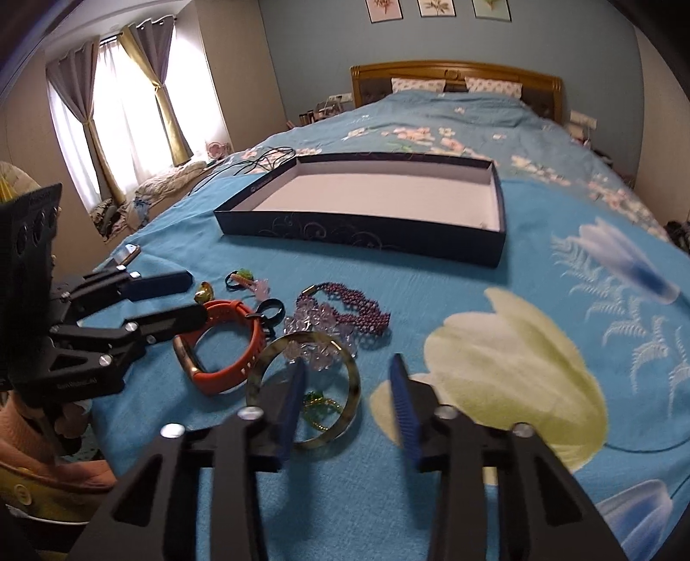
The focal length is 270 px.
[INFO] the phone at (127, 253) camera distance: 32.1 centimeters
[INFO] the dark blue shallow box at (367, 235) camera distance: 21.0 centimeters
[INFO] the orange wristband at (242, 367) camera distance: 13.8 centimeters
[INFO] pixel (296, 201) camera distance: 31.5 centimeters
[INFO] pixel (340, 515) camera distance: 8.8 centimeters
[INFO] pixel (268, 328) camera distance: 16.8 centimeters
